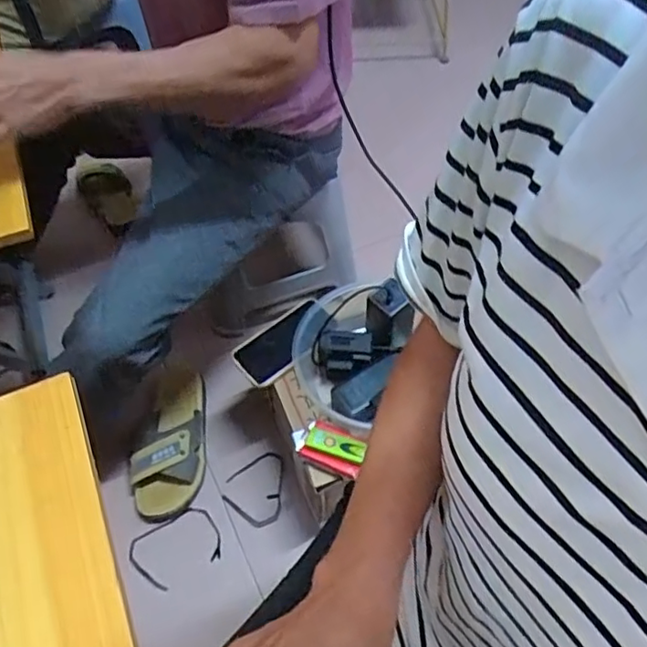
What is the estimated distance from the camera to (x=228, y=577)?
85.6 centimetres

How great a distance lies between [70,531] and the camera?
16.10 inches

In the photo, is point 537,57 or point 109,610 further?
point 109,610

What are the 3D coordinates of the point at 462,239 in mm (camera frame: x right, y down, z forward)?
(75, -45, 313)

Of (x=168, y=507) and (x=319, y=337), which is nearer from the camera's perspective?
(x=319, y=337)

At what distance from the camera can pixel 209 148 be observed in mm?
746

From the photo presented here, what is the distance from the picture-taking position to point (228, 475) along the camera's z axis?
0.951 m

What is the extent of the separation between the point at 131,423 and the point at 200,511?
17.9cm

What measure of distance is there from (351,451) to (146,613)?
385 millimetres

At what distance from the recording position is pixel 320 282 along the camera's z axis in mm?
1137

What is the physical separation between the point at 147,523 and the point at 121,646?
0.564 meters

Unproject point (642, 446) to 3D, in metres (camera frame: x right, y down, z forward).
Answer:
(0.106, 0.041, 0.193)

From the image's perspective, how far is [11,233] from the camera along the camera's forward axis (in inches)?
23.74

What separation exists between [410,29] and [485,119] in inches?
74.23

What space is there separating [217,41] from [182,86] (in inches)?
2.51

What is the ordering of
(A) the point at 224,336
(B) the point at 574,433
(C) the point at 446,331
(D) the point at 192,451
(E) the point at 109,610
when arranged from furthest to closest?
1. (A) the point at 224,336
2. (D) the point at 192,451
3. (E) the point at 109,610
4. (C) the point at 446,331
5. (B) the point at 574,433

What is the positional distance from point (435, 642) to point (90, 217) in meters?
1.125

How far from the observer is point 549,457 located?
0.224 meters

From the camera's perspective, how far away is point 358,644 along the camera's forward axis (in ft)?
0.846

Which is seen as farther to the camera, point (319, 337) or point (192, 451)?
point (192, 451)

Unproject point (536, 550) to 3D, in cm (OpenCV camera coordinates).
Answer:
(8.7, 9.3, 23.9)

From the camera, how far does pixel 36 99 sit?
578mm

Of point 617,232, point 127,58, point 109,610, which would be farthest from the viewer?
point 127,58
